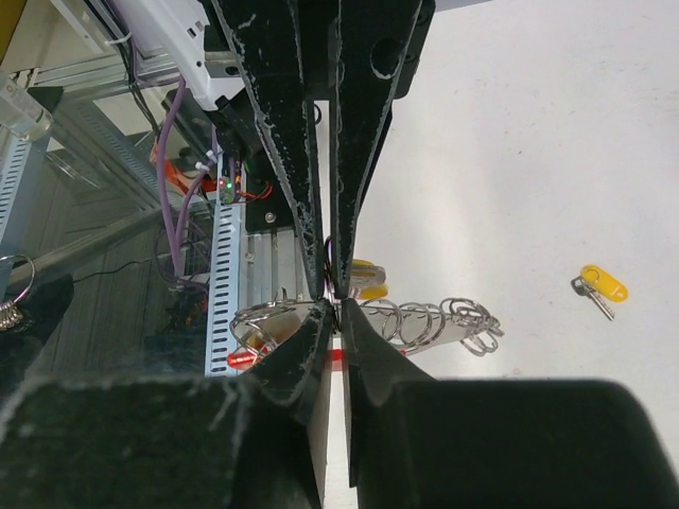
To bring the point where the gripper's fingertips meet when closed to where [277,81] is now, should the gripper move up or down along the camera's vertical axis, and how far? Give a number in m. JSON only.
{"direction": "up", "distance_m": 0.063}

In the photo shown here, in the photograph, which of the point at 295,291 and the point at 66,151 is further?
the point at 66,151

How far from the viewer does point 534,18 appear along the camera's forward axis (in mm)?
598

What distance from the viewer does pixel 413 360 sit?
42.6cm

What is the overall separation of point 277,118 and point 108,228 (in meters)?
0.89

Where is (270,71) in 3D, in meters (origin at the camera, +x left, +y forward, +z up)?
(0.018, 0.105, 0.047)

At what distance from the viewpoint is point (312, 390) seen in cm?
6.9

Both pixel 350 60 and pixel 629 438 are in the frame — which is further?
pixel 350 60

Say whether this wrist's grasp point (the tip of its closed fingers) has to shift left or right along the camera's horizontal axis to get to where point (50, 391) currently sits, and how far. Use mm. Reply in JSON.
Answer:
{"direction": "left", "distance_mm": 22}

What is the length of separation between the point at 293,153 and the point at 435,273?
0.37m

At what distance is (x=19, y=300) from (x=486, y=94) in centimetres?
68.3

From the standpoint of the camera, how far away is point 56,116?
711mm

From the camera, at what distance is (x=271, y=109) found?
0.11 meters

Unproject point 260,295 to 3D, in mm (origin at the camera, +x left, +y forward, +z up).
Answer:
(95, 489, -45)

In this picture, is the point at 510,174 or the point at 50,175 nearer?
the point at 510,174

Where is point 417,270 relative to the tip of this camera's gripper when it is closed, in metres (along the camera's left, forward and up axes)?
(-0.087, 0.317, 0.002)

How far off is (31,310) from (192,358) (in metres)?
0.27

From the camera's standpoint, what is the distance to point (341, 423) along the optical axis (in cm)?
41.3

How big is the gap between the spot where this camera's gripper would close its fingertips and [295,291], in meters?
0.34

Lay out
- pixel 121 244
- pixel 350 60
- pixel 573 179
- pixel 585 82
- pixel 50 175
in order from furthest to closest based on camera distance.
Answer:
pixel 121 244, pixel 50 175, pixel 585 82, pixel 573 179, pixel 350 60

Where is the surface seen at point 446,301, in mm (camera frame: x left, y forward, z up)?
(-113, 445, -48)

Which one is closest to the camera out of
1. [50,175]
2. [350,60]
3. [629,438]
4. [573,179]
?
[629,438]

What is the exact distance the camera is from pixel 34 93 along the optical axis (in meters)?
0.72

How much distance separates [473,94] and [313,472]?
585mm

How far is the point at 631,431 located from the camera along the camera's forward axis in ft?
0.10

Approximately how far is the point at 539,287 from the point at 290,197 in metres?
0.39

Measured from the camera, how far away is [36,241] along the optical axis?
66.6 centimetres
